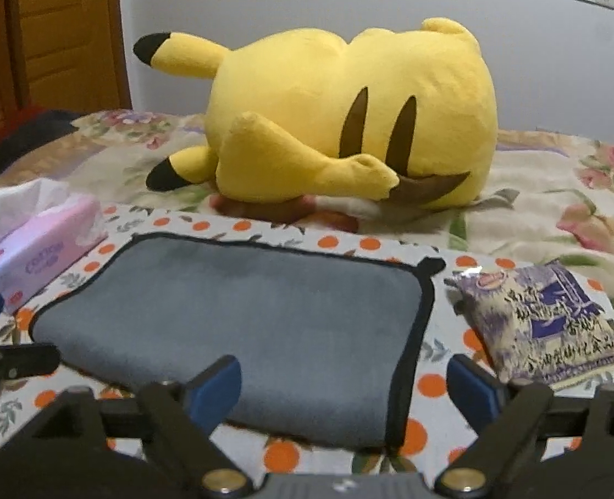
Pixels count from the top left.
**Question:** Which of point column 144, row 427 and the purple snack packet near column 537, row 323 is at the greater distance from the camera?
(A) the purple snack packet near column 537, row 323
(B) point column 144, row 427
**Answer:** A

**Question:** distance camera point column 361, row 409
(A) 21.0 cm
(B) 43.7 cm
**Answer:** A

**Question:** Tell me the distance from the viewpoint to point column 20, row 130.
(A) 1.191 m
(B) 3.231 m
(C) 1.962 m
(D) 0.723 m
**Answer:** D

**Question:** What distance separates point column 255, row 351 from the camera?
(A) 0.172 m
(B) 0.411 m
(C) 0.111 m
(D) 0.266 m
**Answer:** D

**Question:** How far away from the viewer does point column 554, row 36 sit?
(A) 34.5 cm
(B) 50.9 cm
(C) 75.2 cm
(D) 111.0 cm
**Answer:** D

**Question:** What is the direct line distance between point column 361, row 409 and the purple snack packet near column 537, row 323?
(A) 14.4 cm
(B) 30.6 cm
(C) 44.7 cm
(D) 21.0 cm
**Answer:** A

